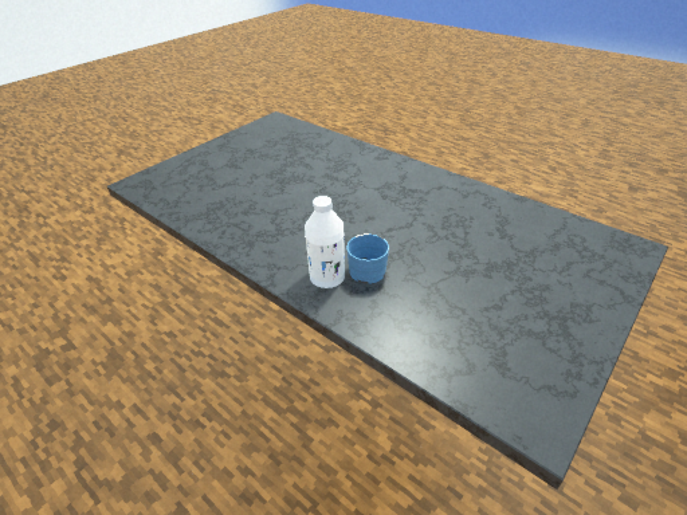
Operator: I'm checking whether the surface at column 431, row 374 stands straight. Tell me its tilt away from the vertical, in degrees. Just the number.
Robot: 90
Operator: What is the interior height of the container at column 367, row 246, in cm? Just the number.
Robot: 6
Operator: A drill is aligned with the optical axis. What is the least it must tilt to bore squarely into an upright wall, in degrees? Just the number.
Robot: 41
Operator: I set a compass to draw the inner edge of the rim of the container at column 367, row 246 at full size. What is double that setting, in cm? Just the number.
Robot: 7
